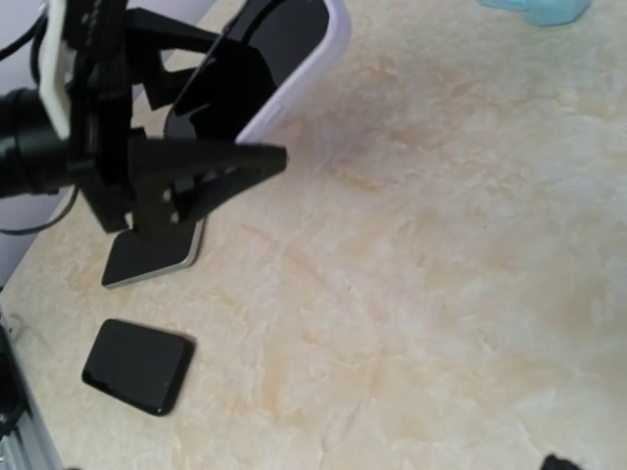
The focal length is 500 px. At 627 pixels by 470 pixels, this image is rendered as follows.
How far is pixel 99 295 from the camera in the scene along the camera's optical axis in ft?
1.769

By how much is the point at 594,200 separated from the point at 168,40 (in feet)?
0.889

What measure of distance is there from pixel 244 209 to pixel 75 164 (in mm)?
264

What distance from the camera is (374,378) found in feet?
1.026

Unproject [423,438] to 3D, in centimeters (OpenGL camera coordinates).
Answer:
(6.7, -11.9, -27.6)

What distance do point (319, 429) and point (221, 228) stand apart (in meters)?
0.225

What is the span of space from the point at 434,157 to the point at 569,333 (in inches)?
6.69

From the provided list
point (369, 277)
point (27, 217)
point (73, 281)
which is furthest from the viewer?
point (27, 217)

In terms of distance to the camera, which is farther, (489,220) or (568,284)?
(489,220)

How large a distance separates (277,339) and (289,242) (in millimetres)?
84

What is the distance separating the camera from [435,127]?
1.269 feet

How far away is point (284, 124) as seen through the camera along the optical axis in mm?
498

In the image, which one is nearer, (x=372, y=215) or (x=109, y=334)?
(x=372, y=215)

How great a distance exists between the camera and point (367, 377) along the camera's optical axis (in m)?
0.316

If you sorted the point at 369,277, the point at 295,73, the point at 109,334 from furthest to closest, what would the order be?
the point at 109,334 → the point at 369,277 → the point at 295,73

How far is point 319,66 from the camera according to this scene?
7.98 inches

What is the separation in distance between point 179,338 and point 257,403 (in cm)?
10.4

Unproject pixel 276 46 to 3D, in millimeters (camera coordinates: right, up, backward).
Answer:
(-15, 89, -226)

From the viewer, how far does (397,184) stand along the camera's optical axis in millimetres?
381

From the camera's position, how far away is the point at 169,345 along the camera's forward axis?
0.420 meters

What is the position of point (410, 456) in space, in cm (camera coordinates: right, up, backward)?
(6.0, -12.9, -27.5)

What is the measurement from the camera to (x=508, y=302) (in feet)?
0.946

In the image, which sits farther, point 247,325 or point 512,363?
point 247,325
